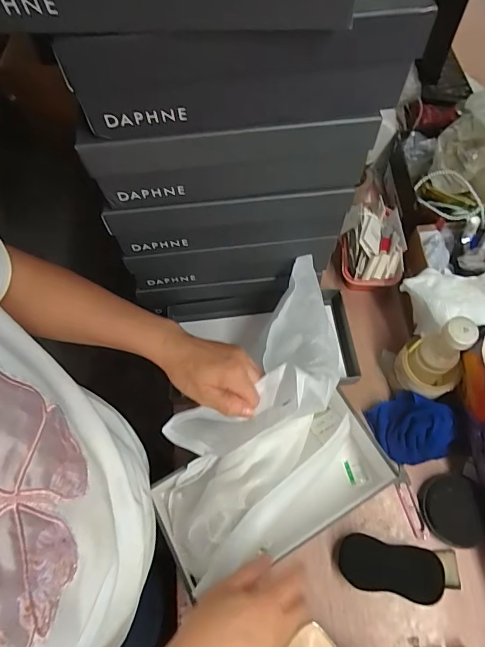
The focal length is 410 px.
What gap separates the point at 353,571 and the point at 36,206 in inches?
66.92

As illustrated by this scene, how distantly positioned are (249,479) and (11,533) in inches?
12.90

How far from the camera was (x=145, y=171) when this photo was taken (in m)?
0.42

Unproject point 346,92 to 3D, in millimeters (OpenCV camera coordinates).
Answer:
(97, -215, 372)

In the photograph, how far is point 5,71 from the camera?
4.764 ft

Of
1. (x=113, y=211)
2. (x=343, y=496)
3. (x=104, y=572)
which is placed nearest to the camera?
(x=104, y=572)

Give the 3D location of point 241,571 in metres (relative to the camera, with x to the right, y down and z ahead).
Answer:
(0.000, 0.245, 0.413)

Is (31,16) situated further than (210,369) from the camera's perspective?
No

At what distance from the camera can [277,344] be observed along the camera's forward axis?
0.56m

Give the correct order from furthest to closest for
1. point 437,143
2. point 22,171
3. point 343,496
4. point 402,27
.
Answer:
point 22,171 > point 437,143 > point 343,496 > point 402,27

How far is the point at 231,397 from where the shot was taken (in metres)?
0.42

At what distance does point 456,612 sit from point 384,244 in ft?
1.76

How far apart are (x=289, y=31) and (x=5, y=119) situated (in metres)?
1.63

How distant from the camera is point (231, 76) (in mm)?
339

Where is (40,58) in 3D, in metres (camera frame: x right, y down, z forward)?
(-0.693, -0.910, 1.414)

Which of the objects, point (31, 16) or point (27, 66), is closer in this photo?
point (31, 16)

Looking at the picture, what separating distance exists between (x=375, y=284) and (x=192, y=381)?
40.1 cm

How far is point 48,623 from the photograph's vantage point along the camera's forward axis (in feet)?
0.89

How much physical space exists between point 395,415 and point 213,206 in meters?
0.41

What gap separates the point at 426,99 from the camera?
916 millimetres

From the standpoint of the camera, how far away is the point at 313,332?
0.55 meters

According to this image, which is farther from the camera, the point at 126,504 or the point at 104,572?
the point at 126,504

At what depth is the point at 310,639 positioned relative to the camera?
47.5cm
